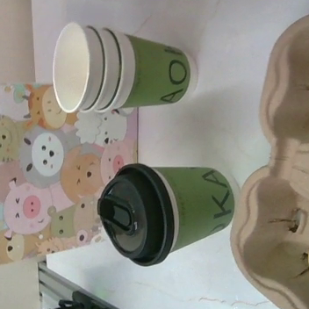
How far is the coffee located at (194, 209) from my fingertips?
21.3cm
